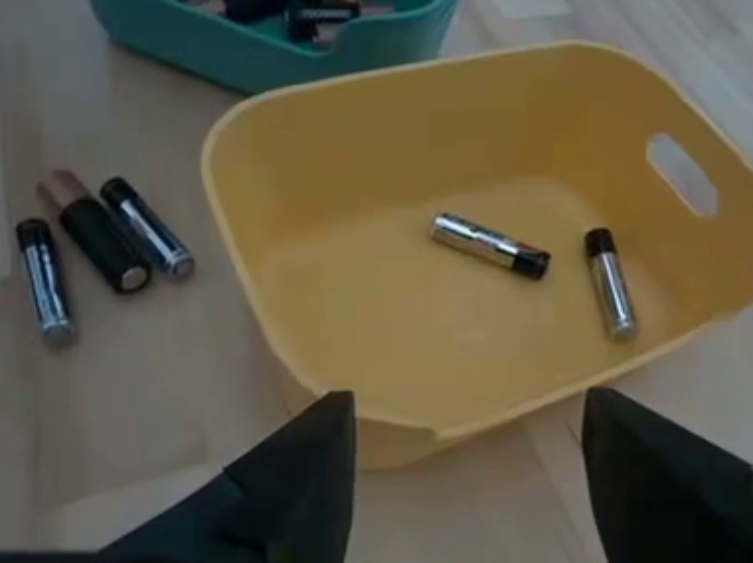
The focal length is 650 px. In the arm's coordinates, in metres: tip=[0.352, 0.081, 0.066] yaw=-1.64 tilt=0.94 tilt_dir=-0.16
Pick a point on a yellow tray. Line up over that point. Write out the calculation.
Yellow tray: at (499, 139)
Where the gripper would land: (399, 532)
Gap right in the picture ≈ 0.033 m
Gap up in the picture ≈ 0.131 m
Picture right, in the arm's axes = (cos(yaw), sin(yaw)) = (cos(-1.64), sin(-1.64)) = (-0.069, -0.998)
Picture up, in the arm's axes = (-sin(yaw), cos(yaw)) = (0.998, -0.069)
Move = gap right · picture right + gap up · picture up = 0.033 · (-0.069, -0.998) + 0.131 · (0.998, -0.069) = (0.128, -0.042) m
Goal = tip + move = (0.352, 0.081) + (0.128, -0.042) = (0.480, 0.039) m
Length of the move = √(0.128² + (-0.042)²) = 0.135 m
Lined up already (within 0.02 m)? 0.135 ≥ 0.02, so no
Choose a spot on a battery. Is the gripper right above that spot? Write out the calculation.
Battery: at (455, 232)
Where the gripper would land: (399, 532)
Gap right in the picture ≈ 0.019 m
Gap up in the picture ≈ 0.100 m
Picture right, in the arm's axes = (cos(yaw), sin(yaw)) = (cos(-1.64), sin(-1.64)) = (-0.069, -0.998)
Picture up, in the arm's axes = (-sin(yaw), cos(yaw)) = (0.998, -0.069)
Move = gap right · picture right + gap up · picture up = 0.019 · (-0.069, -0.998) + 0.100 · (0.998, -0.069) = (0.098, -0.026) m
Goal = tip + move = (0.352, 0.081) + (0.098, -0.026) = (0.450, 0.055) m
Length of the move = √(0.098² + (-0.026)²) = 0.101 m
Lined up (within 0.02 m)? 0.101 ≥ 0.02, so no
